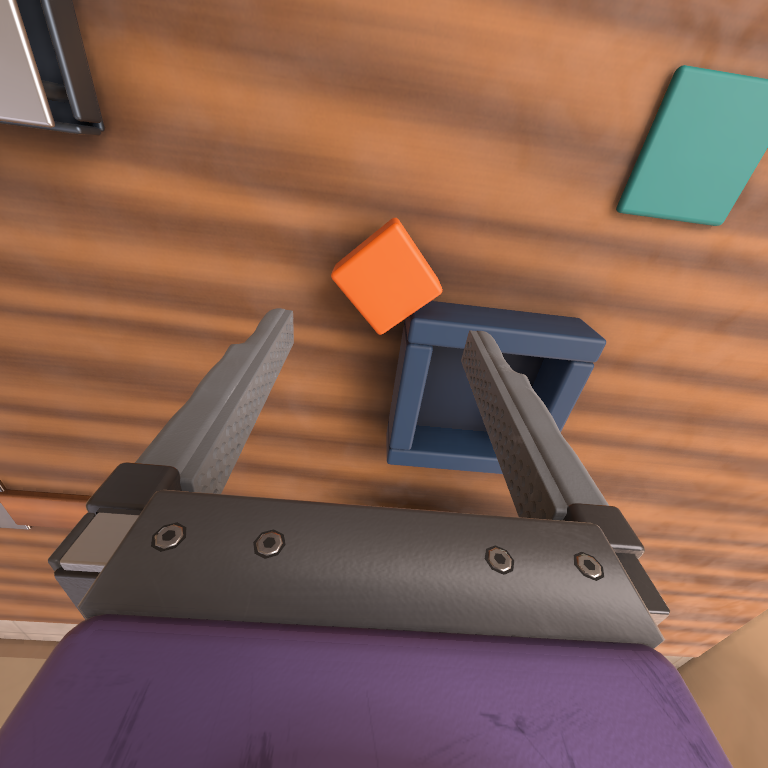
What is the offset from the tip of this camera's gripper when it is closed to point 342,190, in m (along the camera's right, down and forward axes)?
(-0.024, -0.097, 0.050)

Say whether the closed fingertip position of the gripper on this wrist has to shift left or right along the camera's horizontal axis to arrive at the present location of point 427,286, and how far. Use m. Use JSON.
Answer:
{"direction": "right", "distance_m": 0.028}

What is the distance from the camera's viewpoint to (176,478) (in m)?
0.074

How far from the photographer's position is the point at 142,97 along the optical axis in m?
0.192

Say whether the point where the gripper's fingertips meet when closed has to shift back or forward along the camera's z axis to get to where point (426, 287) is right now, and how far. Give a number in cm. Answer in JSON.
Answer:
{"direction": "forward", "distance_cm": 4.5}

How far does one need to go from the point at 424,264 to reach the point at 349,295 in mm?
48

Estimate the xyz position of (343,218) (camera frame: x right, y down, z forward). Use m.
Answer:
(-0.026, -0.106, 0.225)

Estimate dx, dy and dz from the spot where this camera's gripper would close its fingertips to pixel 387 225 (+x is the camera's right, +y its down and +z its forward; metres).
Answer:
(0.004, -0.069, 0.036)

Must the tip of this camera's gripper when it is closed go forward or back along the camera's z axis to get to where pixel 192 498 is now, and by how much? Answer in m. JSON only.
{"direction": "back", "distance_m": 0.107}

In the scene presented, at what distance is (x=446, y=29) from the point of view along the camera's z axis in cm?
17.8

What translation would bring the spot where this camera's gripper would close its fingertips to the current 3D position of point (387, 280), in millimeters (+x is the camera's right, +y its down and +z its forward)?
(4, -39, 43)

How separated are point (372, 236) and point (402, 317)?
0.167ft

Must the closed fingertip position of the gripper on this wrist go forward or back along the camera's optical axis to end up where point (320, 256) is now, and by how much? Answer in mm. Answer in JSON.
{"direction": "forward", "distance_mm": 71}

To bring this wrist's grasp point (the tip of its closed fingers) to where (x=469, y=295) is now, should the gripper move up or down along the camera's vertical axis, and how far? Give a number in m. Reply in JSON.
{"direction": "up", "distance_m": 0.041}

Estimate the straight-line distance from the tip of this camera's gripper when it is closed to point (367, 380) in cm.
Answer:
12.8

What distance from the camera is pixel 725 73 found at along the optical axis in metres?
0.183

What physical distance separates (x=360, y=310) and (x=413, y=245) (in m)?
0.050

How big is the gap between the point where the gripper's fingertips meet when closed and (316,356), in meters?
0.125

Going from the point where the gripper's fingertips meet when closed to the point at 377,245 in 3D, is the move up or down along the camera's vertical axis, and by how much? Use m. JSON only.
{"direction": "up", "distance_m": 0.056}

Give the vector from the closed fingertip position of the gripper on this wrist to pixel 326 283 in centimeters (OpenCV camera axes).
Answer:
(-3.9, -4.8, 8.1)
